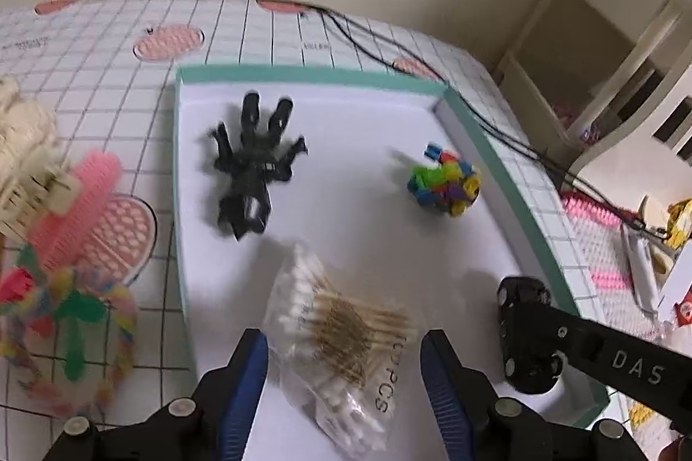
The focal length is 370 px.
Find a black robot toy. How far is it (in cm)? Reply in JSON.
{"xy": [251, 170], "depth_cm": 18.7}
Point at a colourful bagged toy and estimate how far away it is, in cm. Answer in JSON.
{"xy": [70, 330], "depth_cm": 14.0}
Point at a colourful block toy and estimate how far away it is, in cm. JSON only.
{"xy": [445, 187], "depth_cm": 22.3}
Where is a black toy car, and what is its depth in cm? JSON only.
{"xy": [526, 330], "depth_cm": 18.2}
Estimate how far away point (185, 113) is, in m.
0.227
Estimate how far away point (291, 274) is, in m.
0.159
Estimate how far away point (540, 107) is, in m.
0.416
